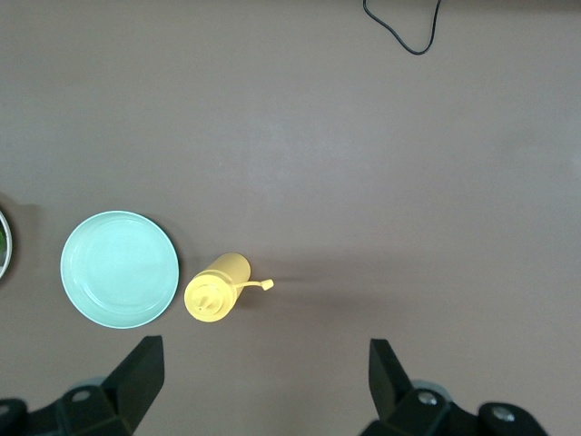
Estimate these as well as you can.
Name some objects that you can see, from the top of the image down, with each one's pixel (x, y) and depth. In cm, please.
1. white bowl: [5, 254]; 58.5 cm
2. light turquoise plate: [119, 269]; 59.7 cm
3. yellow squeeze bottle: [212, 293]; 43.2 cm

